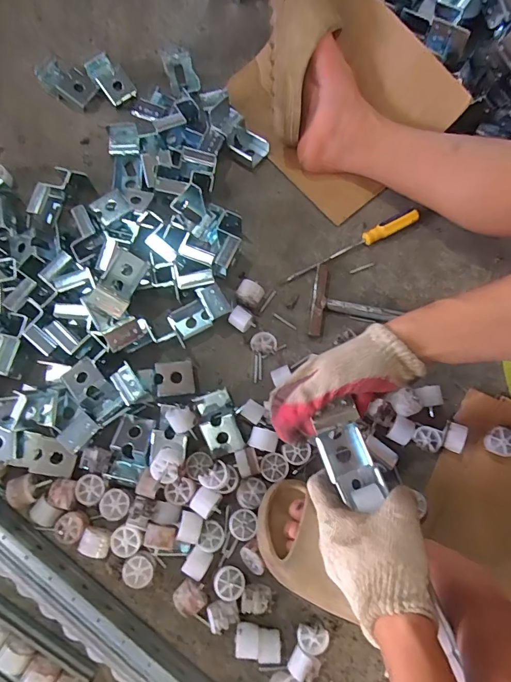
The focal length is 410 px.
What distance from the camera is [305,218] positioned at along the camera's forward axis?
2.036ft

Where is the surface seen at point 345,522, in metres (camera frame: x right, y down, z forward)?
(0.076, 0.154, 0.348)

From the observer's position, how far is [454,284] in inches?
23.52

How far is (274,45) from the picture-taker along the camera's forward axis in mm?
557

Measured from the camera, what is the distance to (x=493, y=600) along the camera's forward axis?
0.349 metres

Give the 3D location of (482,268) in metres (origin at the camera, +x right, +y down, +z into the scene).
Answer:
(0.331, -0.105, 0.597)

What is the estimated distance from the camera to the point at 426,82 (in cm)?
57.6

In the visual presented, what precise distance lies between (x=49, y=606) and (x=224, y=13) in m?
0.950

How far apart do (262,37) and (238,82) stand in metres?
0.105

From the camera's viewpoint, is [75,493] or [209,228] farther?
[209,228]

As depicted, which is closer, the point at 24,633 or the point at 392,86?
the point at 24,633

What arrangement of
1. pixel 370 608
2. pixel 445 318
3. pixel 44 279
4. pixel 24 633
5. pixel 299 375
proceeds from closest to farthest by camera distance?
pixel 370 608
pixel 445 318
pixel 299 375
pixel 24 633
pixel 44 279

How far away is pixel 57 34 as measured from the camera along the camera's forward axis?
72.1 centimetres

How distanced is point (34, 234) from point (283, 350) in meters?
0.391

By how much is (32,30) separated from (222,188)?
46.9 centimetres

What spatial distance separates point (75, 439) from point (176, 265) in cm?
25.9

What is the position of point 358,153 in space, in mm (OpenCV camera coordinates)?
(147, -267, 585)

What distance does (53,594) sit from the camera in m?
0.462

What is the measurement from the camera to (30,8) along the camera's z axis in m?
0.736

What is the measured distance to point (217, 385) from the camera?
56.5 cm

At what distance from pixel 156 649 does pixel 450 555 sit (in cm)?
34.0

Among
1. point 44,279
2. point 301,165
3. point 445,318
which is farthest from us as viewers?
point 301,165

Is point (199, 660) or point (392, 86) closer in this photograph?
point (199, 660)
